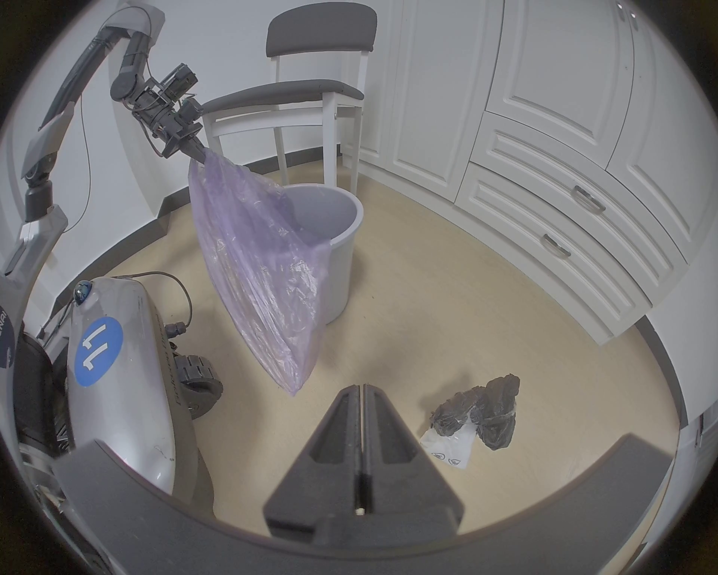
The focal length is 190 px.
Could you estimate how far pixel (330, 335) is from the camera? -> 416 mm
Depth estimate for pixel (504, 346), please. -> 409 mm
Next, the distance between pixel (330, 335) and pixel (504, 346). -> 432 mm
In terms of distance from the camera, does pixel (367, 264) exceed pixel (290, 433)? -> Yes
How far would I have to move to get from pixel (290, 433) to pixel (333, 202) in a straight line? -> 442 mm
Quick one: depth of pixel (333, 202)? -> 366 mm
